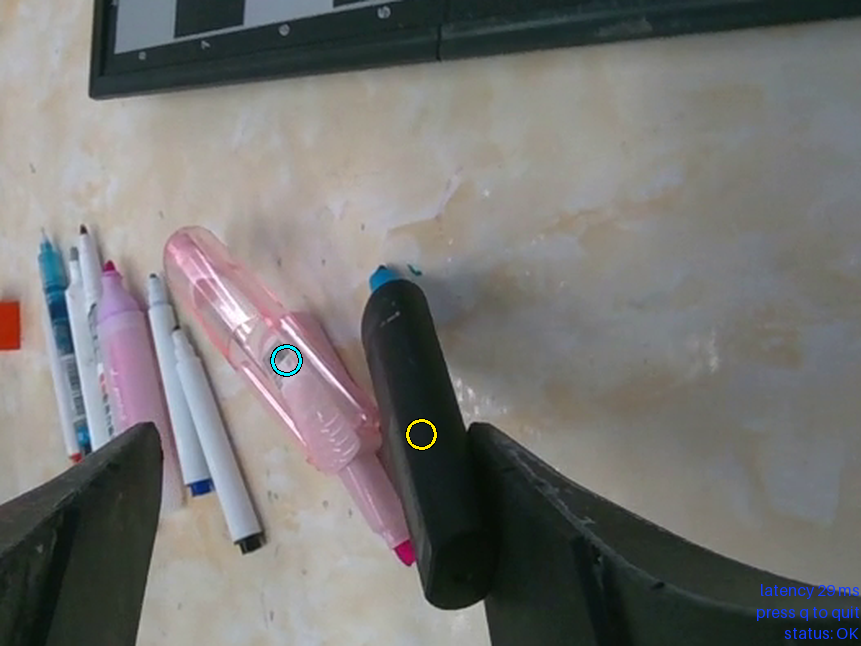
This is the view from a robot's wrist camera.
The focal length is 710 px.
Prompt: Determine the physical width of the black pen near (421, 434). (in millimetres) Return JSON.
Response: {"answer_mm": 17}

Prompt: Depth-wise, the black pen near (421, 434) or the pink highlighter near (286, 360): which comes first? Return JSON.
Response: {"answer": "black pen"}

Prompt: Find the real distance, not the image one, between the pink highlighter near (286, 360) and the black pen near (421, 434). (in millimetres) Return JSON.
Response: {"answer_mm": 76}

